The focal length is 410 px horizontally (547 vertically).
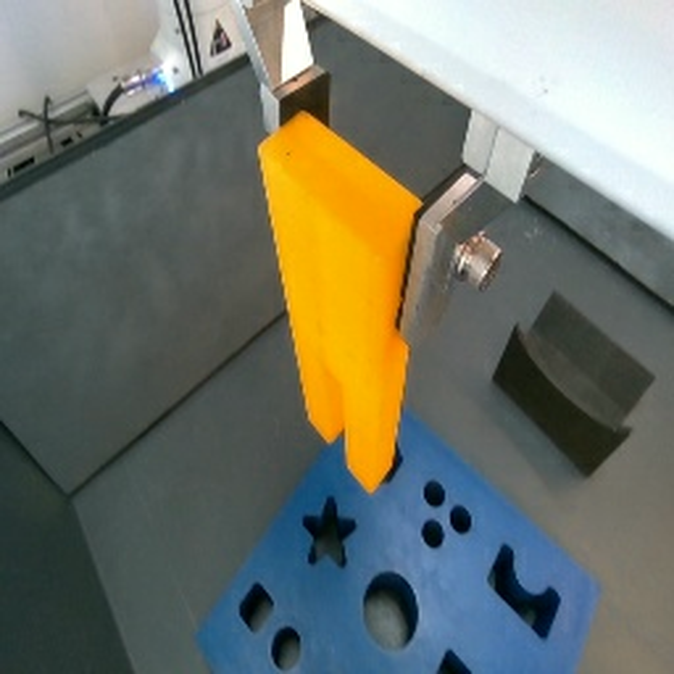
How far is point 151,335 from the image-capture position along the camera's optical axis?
1.432ft

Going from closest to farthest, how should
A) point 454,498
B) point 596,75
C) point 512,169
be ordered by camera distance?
point 596,75 < point 512,169 < point 454,498

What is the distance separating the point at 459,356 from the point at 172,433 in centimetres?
33.0

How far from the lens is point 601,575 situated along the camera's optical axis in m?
0.374

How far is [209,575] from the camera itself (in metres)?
0.379

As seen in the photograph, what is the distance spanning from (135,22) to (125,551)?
2.590ft

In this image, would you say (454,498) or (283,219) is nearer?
(283,219)

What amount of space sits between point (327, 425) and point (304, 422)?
0.213 metres

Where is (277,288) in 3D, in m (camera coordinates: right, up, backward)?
(-0.062, 0.047, -0.500)

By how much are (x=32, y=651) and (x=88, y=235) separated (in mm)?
269

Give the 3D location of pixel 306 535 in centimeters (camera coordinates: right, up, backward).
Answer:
(-1.9, -12.3, -34.5)

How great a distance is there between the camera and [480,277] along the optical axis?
0.109 metres

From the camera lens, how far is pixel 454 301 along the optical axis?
0.520m

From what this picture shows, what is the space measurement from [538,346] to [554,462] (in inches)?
4.18

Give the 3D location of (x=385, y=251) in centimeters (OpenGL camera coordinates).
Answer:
(1.5, 1.8, -11.2)

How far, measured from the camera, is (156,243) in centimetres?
43.3

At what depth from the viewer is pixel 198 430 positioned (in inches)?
17.49

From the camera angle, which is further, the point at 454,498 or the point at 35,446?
the point at 35,446

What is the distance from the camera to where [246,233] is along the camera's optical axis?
477mm

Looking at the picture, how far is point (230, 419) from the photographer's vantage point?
450mm

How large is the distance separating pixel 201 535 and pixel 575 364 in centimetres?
42.7

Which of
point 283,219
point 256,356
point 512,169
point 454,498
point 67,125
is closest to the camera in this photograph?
point 512,169

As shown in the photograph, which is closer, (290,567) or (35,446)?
(290,567)
